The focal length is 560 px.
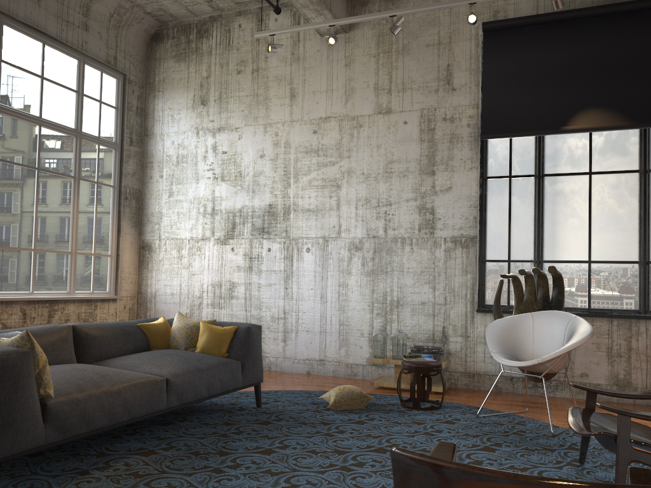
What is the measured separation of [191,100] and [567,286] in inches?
234

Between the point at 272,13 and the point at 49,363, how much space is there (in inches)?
237

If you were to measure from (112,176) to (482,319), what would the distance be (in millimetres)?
5686

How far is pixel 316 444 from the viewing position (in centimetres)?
431

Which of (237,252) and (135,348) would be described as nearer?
(135,348)

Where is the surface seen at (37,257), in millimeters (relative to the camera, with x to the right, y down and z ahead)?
(-3683, -66, 7198)

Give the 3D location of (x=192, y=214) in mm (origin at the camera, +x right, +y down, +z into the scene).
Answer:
(-2000, -721, 8504)

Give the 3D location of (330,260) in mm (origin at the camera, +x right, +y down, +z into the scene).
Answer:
(65, -18, 7641)

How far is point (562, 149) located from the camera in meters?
6.71

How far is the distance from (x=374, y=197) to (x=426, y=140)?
99cm

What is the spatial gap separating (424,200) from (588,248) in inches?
79.0

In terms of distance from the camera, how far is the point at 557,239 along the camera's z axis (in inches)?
263

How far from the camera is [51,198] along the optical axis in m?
7.39

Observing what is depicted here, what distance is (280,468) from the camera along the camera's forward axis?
373 centimetres

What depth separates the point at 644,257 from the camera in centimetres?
630

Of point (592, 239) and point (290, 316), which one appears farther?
point (290, 316)

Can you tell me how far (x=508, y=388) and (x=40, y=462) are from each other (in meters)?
5.05

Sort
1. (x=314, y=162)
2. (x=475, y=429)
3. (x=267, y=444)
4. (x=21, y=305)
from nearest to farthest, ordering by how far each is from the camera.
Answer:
(x=267, y=444), (x=475, y=429), (x=21, y=305), (x=314, y=162)

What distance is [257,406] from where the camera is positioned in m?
5.53

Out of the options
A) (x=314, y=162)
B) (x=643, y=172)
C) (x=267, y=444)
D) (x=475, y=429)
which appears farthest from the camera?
(x=314, y=162)

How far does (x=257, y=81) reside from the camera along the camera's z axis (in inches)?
323

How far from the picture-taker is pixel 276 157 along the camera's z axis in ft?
26.3

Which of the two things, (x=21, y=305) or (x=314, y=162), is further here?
(x=314, y=162)
